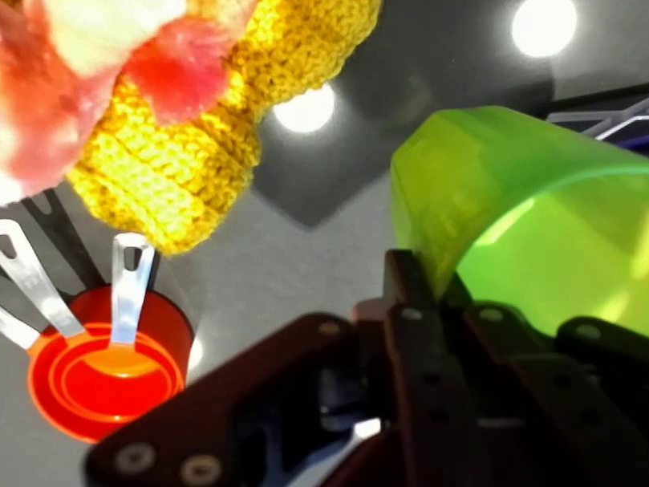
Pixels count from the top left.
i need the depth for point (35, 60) Approx. 7.6 inches
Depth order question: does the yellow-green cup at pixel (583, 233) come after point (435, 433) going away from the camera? Yes
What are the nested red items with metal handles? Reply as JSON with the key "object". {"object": "measuring cups"}
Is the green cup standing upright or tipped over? Tipped over
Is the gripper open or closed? Closed on the cup's wall
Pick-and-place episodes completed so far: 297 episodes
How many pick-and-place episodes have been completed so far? 297 episodes
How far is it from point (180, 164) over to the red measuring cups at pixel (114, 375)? Approx. 6.7 inches
